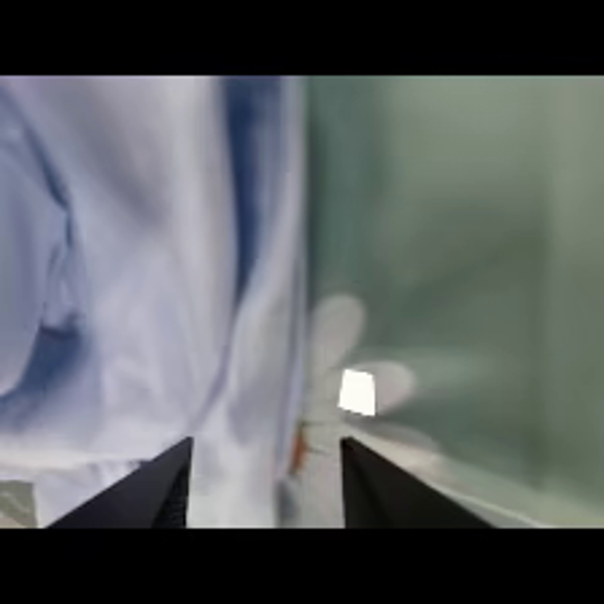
<question>the surface at (395, 473) further than 0.2 m from cam
a. No
b. Yes</question>
<answer>a</answer>
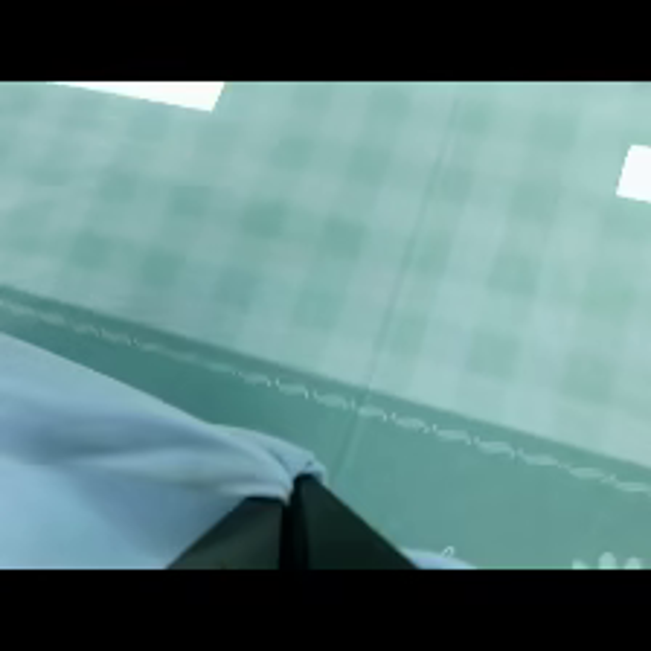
<question>the surface at (501, 138) further than 0.9 m from cam
a. No
b. Yes</question>
<answer>a</answer>
